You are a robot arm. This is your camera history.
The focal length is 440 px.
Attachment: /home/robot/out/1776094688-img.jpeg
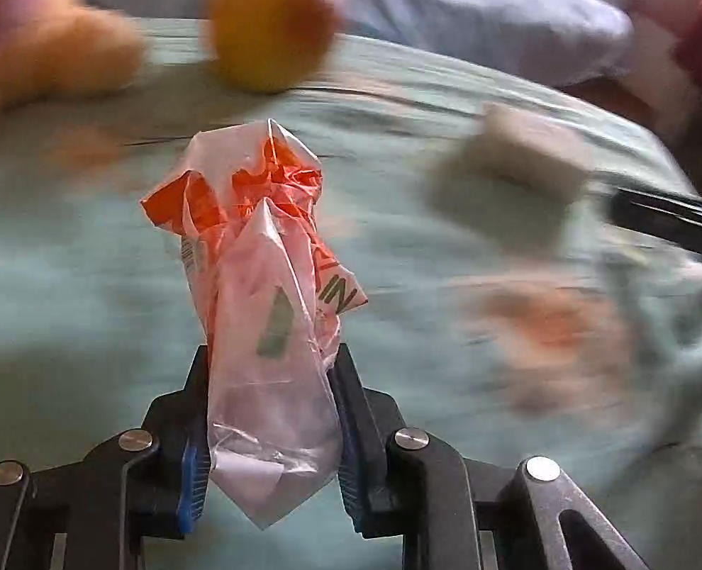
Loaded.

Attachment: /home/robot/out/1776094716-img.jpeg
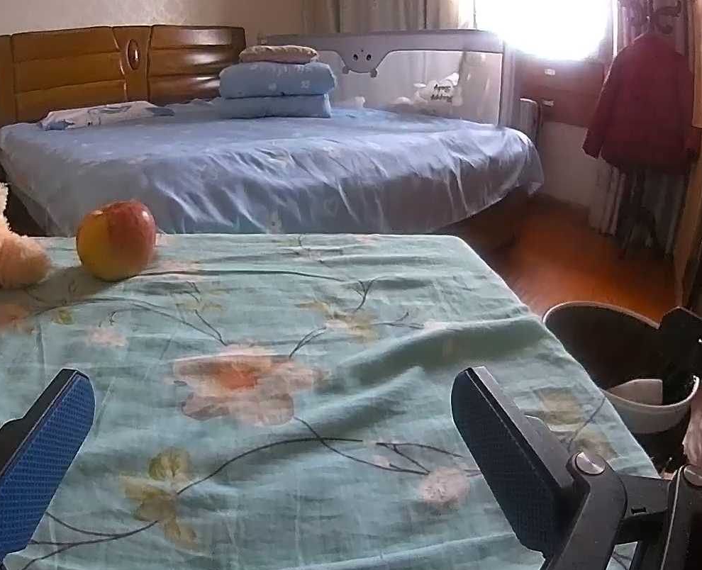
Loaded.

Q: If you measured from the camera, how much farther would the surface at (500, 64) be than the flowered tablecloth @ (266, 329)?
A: 139.2 centimeters
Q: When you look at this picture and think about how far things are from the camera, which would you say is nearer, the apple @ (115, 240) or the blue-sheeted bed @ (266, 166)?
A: The apple
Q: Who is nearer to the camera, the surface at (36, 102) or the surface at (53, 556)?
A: The surface at (53, 556)
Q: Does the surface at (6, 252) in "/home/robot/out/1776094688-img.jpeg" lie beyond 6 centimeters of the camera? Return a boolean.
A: True
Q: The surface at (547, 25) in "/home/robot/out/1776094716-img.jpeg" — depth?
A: 217.1 centimeters
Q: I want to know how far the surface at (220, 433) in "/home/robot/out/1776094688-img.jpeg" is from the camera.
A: 8.3 centimeters
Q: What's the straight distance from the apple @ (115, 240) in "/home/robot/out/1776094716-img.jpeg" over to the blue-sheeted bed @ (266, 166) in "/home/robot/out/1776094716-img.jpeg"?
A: 39.9 centimeters
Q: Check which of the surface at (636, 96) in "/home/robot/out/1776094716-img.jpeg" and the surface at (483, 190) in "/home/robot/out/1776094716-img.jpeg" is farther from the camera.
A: The surface at (636, 96) in "/home/robot/out/1776094716-img.jpeg"
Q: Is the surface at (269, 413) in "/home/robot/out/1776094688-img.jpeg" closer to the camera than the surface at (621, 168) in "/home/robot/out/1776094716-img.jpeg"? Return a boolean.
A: True
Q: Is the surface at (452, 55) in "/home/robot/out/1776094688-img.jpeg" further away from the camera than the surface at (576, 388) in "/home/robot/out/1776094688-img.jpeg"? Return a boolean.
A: True
